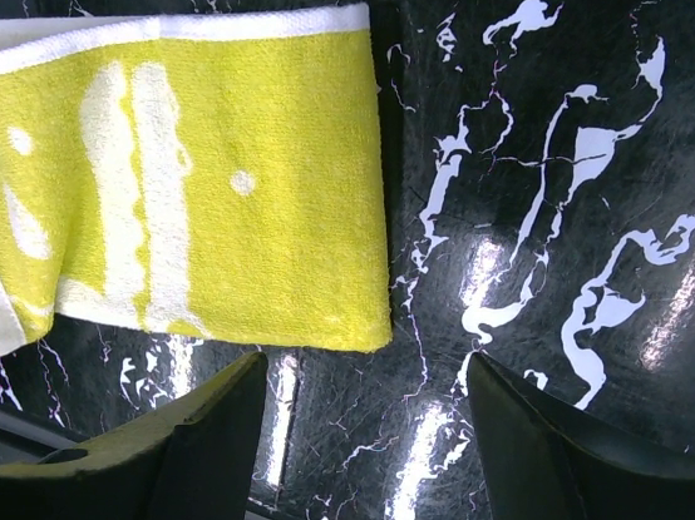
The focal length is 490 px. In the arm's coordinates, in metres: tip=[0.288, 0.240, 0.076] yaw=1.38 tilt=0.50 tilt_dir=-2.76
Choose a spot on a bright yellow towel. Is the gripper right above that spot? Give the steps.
Bright yellow towel: pixel (172, 172)
Spot straight below the gripper: (412, 278)
Offset right in the picture ≈ -0.094 m
Offset up in the picture ≈ 0.044 m
Picture right, in the arm's axes = (cos(yaw), sin(yaw)) = (cos(1.38), sin(1.38)) = (0.190, 0.982)
Picture up, in the arm's axes = (-sin(yaw), cos(yaw)) = (-0.982, 0.190)
Move = offset right * picture right + offset up * picture up = -0.094 * (0.190, 0.982) + 0.044 * (-0.982, 0.190) = (-0.061, -0.084) m
New position = tip + move = (0.288, 0.240) + (-0.061, -0.084) = (0.227, 0.156) m
Distance to move = sqrt((-0.061)^2 + (-0.084)^2) = 0.104 m
Lined up (within 0.02 m)? 0.104 >= 0.02, so no
